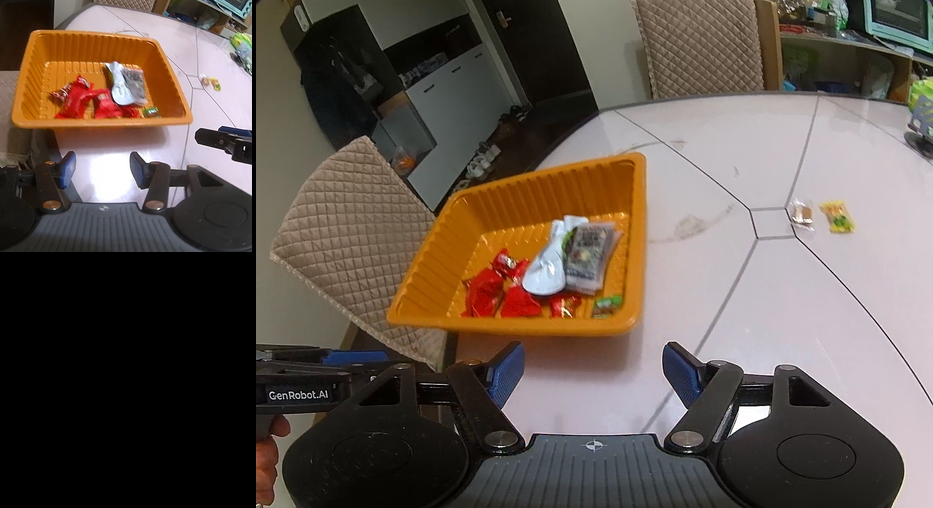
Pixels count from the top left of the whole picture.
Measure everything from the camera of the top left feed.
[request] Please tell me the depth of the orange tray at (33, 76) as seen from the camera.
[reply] approx. 0.248 m
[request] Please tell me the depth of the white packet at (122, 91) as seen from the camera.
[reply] approx. 0.307 m
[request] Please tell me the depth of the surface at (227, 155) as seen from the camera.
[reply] approx. 0.357 m
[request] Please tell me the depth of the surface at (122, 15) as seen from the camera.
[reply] approx. 0.514 m
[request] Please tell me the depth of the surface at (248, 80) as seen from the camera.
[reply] approx. 0.594 m
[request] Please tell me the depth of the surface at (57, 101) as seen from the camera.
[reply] approx. 0.288 m
